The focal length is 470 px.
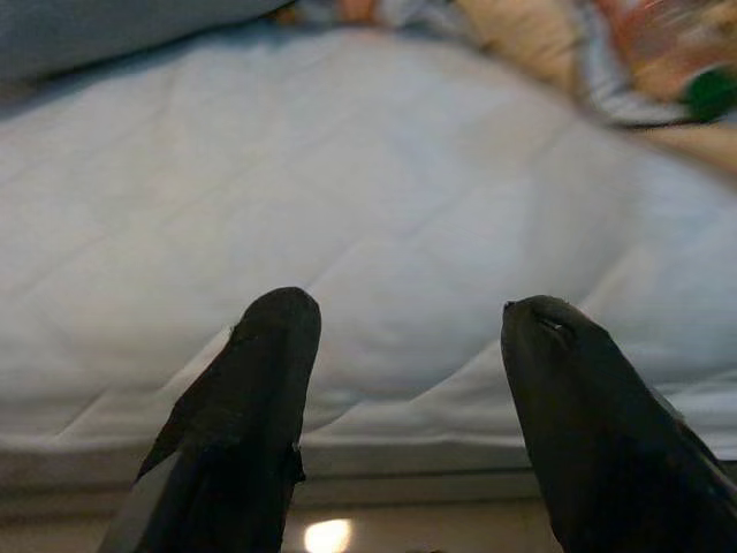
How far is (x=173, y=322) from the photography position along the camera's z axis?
1.036 ft

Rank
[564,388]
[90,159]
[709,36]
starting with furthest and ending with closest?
[90,159] > [709,36] > [564,388]

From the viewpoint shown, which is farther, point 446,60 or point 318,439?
point 446,60

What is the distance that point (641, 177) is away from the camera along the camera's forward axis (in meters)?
0.324

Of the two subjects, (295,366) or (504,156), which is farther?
(504,156)

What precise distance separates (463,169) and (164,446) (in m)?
0.313

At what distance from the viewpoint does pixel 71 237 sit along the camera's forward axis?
346 millimetres

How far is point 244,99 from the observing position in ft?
1.330

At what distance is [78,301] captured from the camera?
322 millimetres

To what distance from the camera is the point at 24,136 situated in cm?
40.3

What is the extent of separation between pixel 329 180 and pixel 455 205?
95mm

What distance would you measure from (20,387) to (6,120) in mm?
252

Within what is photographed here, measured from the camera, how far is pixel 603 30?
1.128 feet

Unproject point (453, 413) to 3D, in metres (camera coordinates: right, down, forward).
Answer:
(0.057, 0.094, 0.330)

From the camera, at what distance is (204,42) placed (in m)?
0.451

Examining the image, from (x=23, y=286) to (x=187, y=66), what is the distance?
241 millimetres

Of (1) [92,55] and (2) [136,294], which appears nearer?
(2) [136,294]

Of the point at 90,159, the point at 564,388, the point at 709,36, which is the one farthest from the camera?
the point at 90,159

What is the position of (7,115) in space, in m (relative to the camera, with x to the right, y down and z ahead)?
(-0.329, -0.148, 0.419)

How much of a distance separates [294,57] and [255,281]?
0.238 meters

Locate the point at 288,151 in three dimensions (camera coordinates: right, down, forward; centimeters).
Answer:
(-6.6, -10.1, 36.9)

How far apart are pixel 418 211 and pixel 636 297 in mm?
154

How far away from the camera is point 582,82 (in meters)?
0.340
